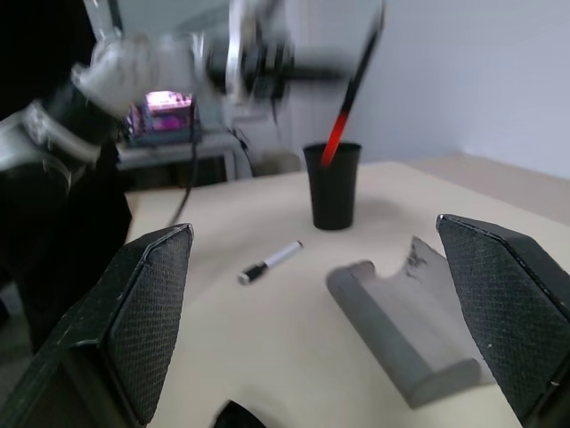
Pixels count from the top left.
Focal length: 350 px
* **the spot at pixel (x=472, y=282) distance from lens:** 8.3 cm
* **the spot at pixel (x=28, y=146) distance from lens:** 31.8 cm
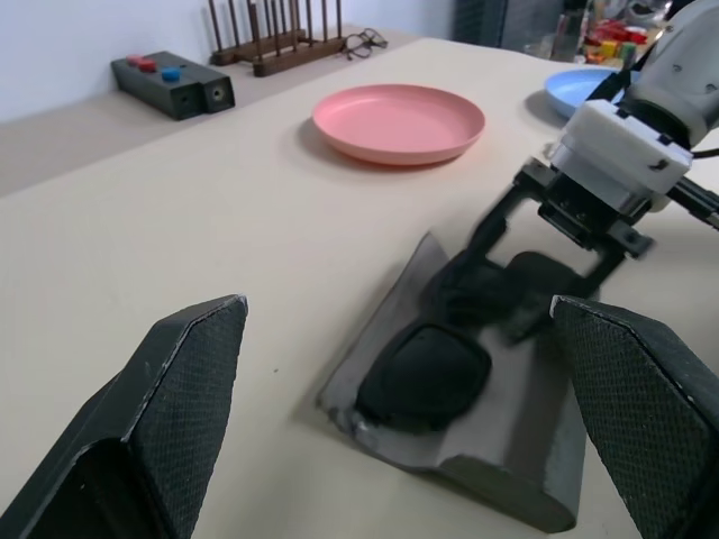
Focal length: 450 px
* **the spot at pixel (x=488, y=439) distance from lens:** 19.3 cm
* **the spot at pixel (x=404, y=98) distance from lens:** 55.0 cm
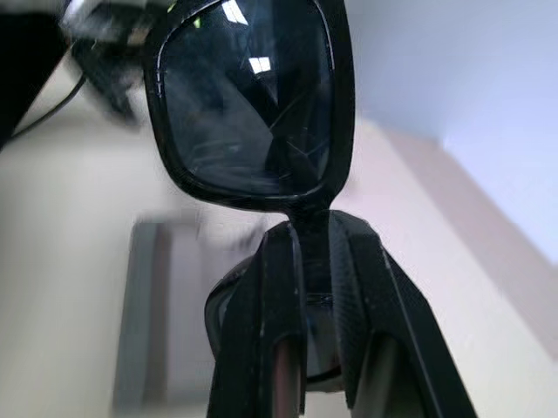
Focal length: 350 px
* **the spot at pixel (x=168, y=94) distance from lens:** 10.4 cm
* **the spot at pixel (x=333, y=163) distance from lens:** 10.5 cm
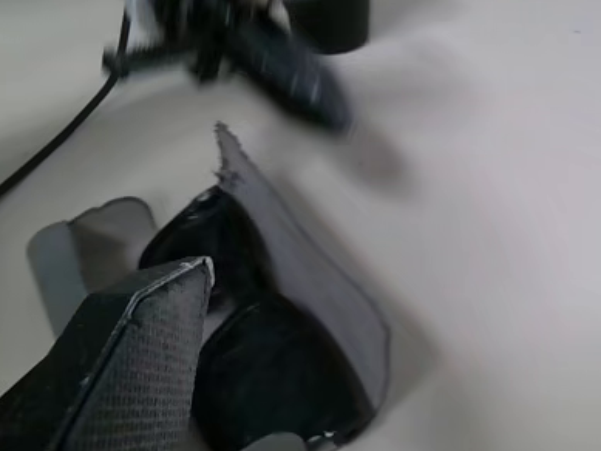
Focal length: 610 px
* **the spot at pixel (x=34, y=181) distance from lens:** 35.5 cm
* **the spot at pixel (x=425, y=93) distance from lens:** 38.4 cm
